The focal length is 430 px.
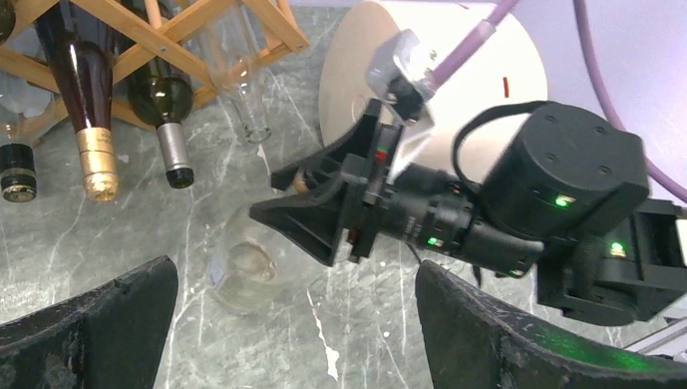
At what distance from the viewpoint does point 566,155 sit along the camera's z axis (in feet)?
0.752

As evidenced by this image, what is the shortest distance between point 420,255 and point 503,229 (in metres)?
0.345

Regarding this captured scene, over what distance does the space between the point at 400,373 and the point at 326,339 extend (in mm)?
103

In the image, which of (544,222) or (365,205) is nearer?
(544,222)

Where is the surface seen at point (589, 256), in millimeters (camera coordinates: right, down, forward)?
(152, 39, 274)

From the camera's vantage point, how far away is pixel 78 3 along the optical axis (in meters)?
0.350

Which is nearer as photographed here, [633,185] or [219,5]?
[633,185]

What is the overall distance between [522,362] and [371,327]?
1.609 feet

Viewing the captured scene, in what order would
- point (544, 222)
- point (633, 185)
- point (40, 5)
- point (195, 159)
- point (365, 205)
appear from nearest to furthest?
1. point (633, 185)
2. point (544, 222)
3. point (365, 205)
4. point (40, 5)
5. point (195, 159)

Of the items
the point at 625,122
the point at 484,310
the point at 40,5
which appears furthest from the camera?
the point at 625,122

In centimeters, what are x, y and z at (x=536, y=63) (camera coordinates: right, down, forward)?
(20.7, -14.1, 48.4)

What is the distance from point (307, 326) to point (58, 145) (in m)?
0.374

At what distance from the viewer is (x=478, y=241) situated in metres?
0.285

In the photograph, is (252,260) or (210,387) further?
(252,260)

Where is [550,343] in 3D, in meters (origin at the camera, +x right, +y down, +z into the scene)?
(0.037, 0.027, 0.078)

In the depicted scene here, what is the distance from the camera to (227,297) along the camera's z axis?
0.488 m

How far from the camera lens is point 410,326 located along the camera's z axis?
56.4 centimetres

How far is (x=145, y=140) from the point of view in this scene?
1.782 feet

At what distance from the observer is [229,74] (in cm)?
44.9

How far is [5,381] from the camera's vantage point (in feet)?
0.201

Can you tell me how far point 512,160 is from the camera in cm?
24.1

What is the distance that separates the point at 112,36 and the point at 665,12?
2.732ft

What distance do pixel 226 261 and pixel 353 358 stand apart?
19.3 centimetres
